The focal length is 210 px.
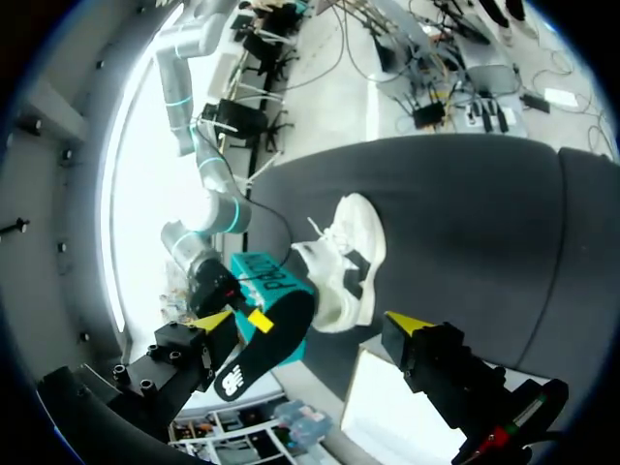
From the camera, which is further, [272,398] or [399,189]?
[272,398]

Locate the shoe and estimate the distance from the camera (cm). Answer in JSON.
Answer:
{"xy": [344, 263], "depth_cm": 37.3}

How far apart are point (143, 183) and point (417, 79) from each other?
343.8 cm

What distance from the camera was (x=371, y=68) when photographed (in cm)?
120.7

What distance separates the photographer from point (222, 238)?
3140mm

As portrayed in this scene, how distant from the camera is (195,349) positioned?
0.215ft

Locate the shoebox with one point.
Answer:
(387,426)

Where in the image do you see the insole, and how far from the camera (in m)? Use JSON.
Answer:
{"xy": [266, 343], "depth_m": 0.311}

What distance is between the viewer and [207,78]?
2.37 metres

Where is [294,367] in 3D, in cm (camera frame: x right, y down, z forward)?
(-21.1, 164.3, 222.7)

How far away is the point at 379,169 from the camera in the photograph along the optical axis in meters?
0.40

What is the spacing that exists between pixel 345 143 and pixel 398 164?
132.8 centimetres

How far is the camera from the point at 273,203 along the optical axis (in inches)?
32.49

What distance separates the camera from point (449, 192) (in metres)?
0.28

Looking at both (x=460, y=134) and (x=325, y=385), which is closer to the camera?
(x=460, y=134)

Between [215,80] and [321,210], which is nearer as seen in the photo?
[321,210]

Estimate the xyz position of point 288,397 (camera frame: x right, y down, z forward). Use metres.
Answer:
(-0.357, 2.436, 2.422)

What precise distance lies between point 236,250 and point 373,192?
3266 mm

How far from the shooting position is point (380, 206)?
15.70 inches

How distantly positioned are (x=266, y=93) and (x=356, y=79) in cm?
178.5
